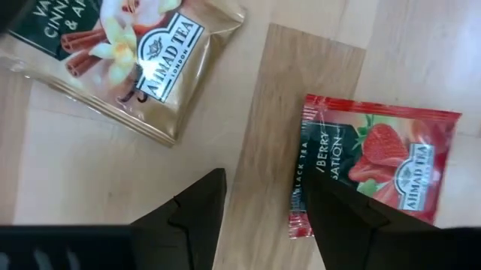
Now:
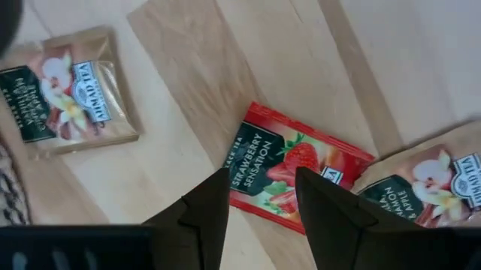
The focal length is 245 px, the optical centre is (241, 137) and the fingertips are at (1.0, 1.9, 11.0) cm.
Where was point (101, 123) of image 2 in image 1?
[144, 95]
